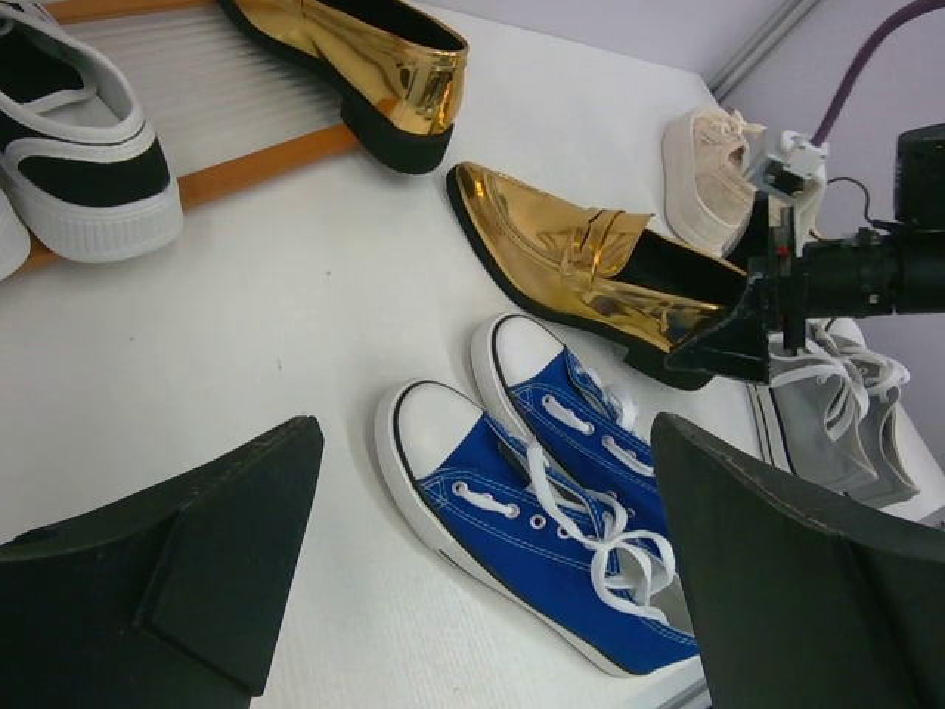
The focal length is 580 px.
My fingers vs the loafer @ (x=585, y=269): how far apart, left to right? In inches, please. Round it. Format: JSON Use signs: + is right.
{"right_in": 3}
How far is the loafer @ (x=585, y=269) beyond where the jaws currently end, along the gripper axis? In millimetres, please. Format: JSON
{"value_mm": 281}
